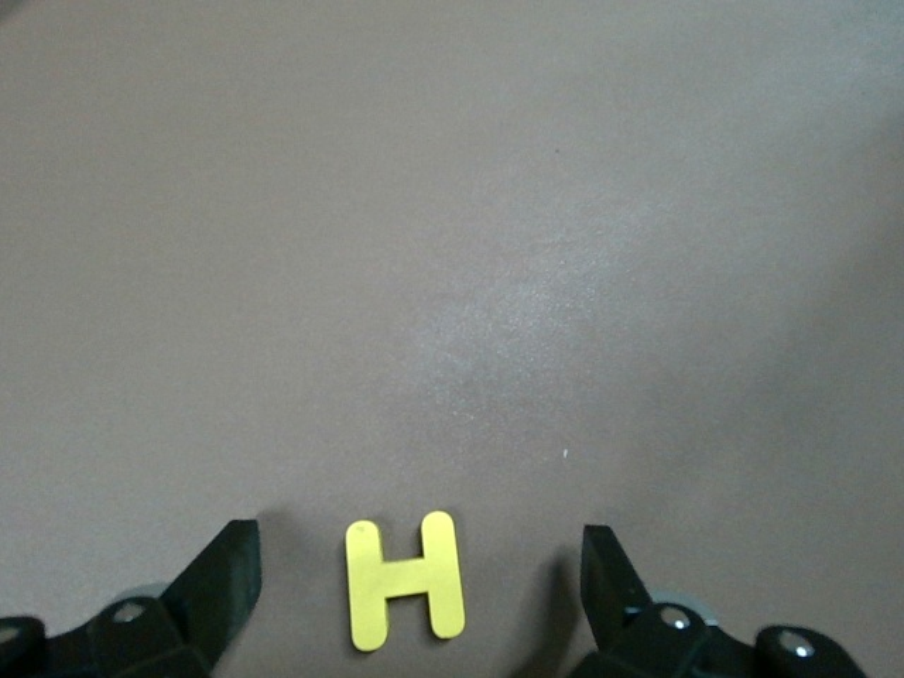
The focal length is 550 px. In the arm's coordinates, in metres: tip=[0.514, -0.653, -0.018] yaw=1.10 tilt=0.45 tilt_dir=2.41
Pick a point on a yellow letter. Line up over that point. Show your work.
Yellow letter: pixel (377, 579)
Where the gripper would land: (422, 552)
Offset right in the image ≈ -0.012 m
Offset up in the image ≈ -0.006 m
Image right, in the arm's axes = (cos(yaw), sin(yaw)) = (cos(1.10), sin(1.10)) = (0.454, 0.891)
Image up, in the arm's axes = (-sin(yaw), cos(yaw)) = (-0.891, 0.454)
Move = offset right × image right + offset up × image up = -0.012 × (0.454, 0.891) + (-0.006) × (-0.891, 0.454) = (0.000, -0.013) m
New position = tip + move = (0.514, -0.653) + (0.000, -0.013) = (0.514, -0.666) m
Distance to move = √(0.000² + (-0.013)²) = 0.013 m
Lined up to begin with (within 0.02 m)? 0.013 < 0.02, so yes
